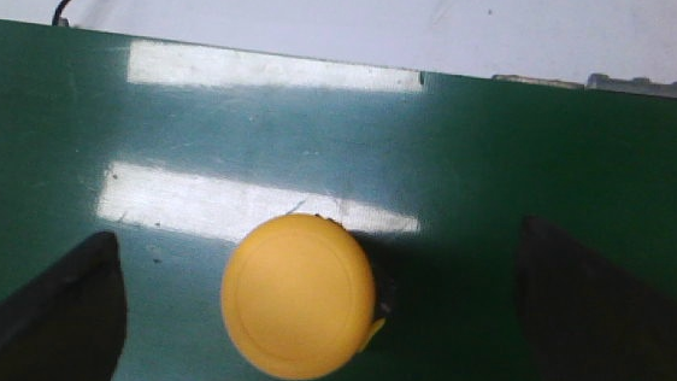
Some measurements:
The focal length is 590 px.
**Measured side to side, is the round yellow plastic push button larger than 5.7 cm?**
No

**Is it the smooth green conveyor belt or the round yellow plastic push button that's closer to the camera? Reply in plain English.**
In this photo, of the smooth green conveyor belt and the round yellow plastic push button, the one closer to the camera is the round yellow plastic push button.

